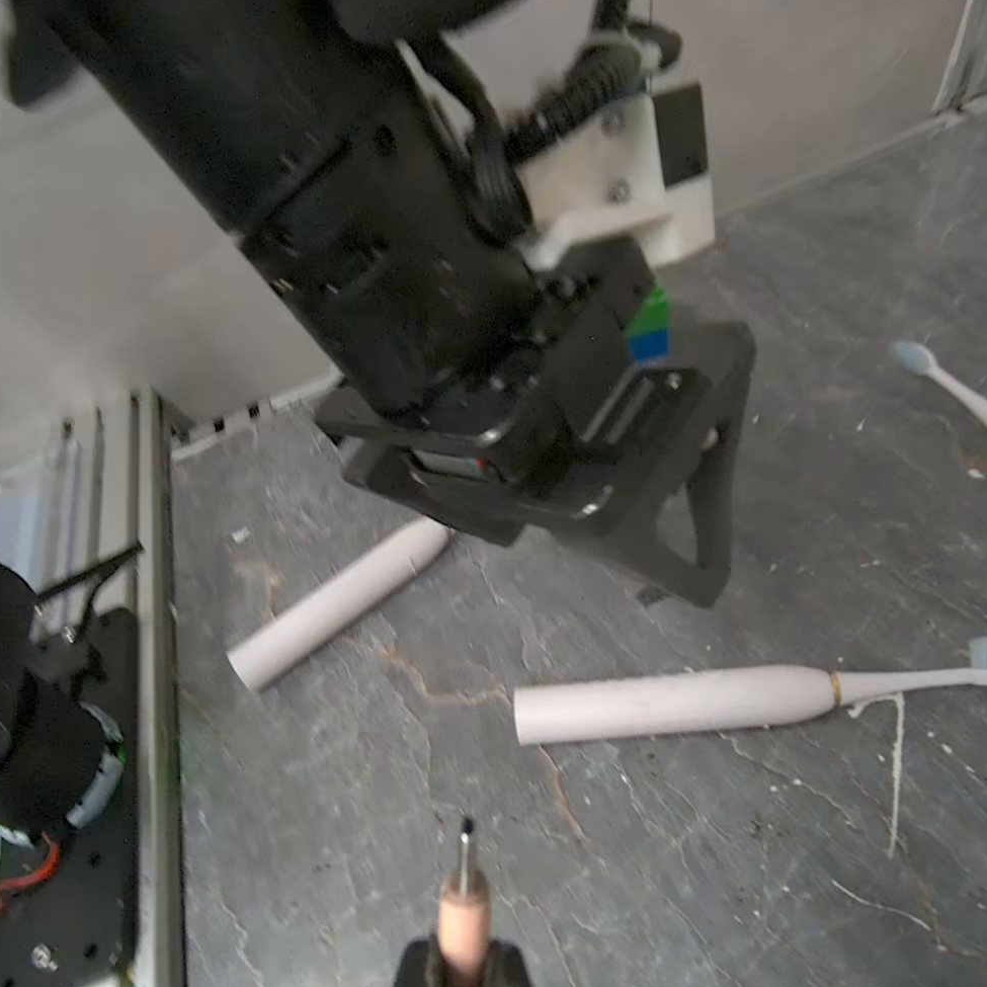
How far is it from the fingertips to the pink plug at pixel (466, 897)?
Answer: 0.7 in
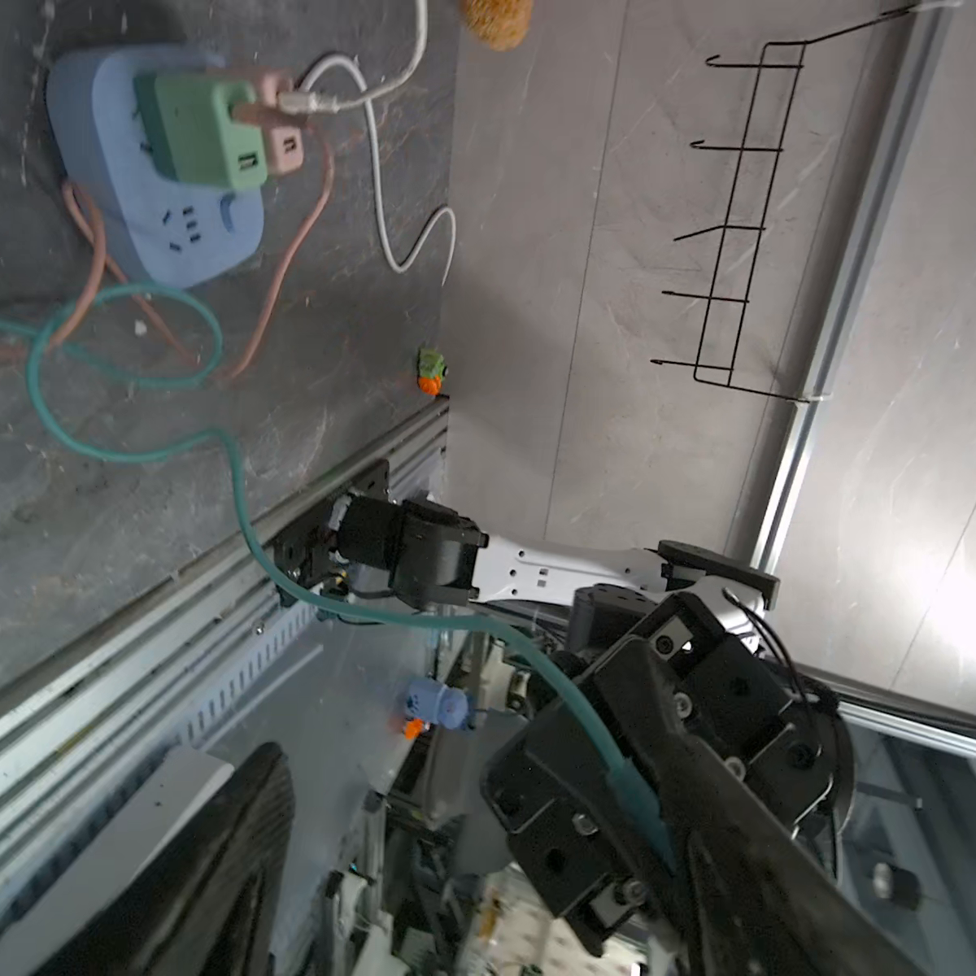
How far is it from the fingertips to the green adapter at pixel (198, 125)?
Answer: 10.3 in
